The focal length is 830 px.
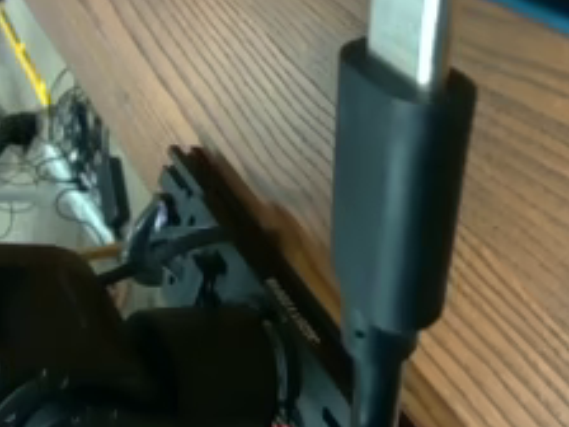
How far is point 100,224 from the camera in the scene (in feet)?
8.577

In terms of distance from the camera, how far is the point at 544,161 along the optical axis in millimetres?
293

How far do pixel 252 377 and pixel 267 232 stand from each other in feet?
0.330

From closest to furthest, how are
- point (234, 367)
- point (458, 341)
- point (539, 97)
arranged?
point (539, 97) < point (458, 341) < point (234, 367)

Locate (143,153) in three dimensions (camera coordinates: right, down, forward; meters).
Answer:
(-0.091, -0.039, 0.563)

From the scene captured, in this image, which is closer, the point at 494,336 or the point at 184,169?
the point at 494,336

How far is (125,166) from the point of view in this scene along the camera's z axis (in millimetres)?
2470

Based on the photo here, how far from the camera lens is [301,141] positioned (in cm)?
41.6

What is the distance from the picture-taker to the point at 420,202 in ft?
0.242

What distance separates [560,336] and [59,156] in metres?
2.754

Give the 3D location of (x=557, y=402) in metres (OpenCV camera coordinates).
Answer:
(0.098, 0.068, 0.286)

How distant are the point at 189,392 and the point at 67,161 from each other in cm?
261.2

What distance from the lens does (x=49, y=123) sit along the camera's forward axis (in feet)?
9.813

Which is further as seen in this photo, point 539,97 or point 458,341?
point 458,341

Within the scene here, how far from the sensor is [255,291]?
0.400m

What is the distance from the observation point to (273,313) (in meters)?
0.384

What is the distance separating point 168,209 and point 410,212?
41.3cm

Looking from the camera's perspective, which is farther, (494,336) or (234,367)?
(234,367)

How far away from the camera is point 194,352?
1.144 ft

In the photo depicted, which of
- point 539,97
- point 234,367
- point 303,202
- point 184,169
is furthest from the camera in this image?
point 184,169

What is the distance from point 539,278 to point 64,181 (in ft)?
8.815

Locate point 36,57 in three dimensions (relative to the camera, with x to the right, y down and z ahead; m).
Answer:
(-0.902, -0.575, 3.174)

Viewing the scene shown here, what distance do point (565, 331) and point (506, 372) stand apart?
1.28 inches
